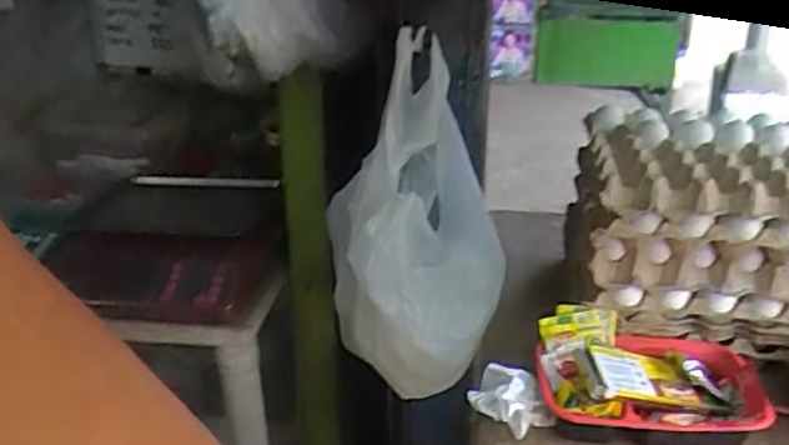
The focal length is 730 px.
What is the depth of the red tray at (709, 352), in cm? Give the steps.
Endpoints: (537, 377), (765, 392)
True size ≈ 23.5 cm
Size in the image = sqrt((765 - 537)^2 + (392 - 377)^2) = 228 px
Depth = focal length * true size / size in the image = 730 * 23.5 / 228 = 75.2 cm
